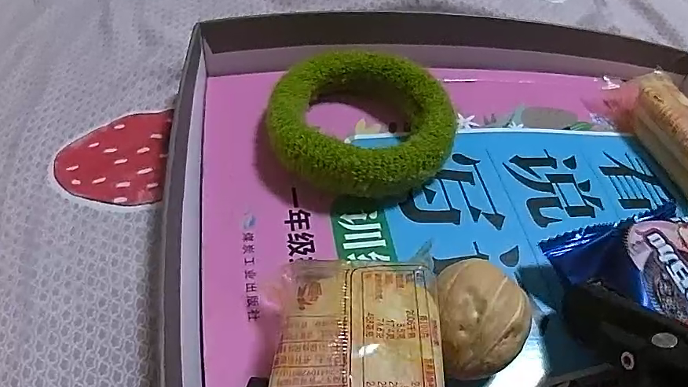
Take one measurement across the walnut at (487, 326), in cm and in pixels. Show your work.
Physical span ≈ 3.3 cm
Edge pixels: (479, 258), (493, 376)
Span in pixels = √((493 − 479)² + (376 − 258)²) = 119 px
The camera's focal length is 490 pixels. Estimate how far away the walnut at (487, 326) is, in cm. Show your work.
Depth = focal length × physical span ÷ span in pixels = 490 × 3.3 ÷ 119 = 13.6 cm
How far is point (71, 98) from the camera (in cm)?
19.6
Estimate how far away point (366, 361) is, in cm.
10.5
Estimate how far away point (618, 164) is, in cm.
20.7
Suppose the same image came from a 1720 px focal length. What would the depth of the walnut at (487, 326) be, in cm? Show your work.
Depth = focal length × physical span ÷ span in pixels = 1720 × 3.3 ÷ 119 = 47.7 cm
